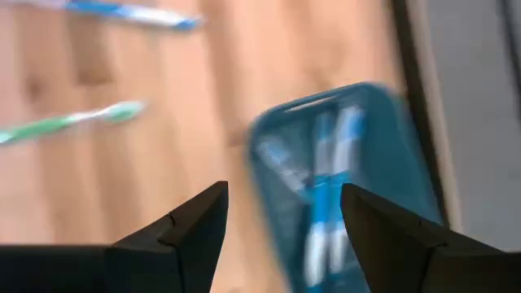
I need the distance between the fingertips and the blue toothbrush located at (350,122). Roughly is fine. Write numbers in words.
two hundred four millimetres
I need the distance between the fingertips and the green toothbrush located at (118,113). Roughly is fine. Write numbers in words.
two hundred twenty-one millimetres
